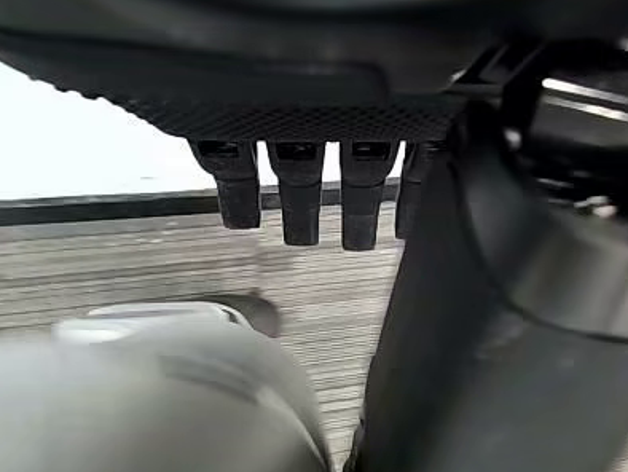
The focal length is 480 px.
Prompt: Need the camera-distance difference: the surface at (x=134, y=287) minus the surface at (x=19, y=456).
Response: ~42.9 centimetres

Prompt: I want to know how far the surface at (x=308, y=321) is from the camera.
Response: ~49.8 centimetres

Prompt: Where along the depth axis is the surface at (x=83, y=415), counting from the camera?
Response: ~8.2 centimetres

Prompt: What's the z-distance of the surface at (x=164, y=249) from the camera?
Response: ~50.9 centimetres

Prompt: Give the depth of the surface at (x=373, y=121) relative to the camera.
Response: ~8.1 centimetres

